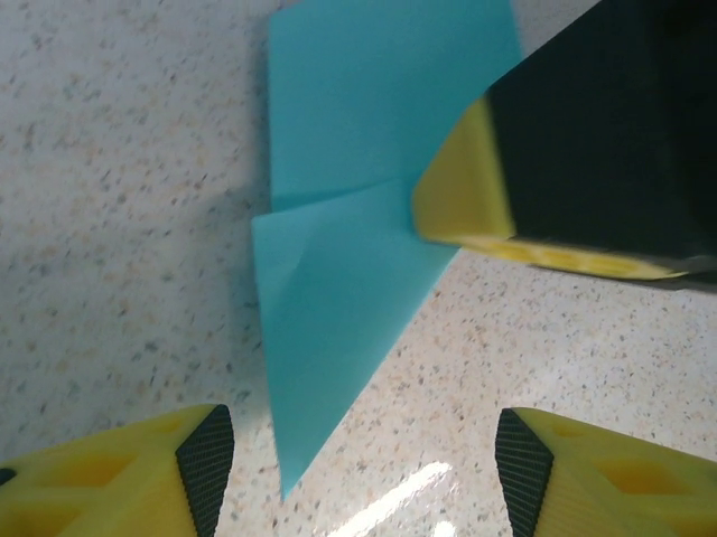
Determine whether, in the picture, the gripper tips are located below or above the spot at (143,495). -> above
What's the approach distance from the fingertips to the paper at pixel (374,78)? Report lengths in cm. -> 15.8 centimetres
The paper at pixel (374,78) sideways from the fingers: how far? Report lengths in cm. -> 0.4 centimetres to the right
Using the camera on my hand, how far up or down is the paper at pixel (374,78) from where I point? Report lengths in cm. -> 5.9 centimetres up
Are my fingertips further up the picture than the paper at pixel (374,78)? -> no
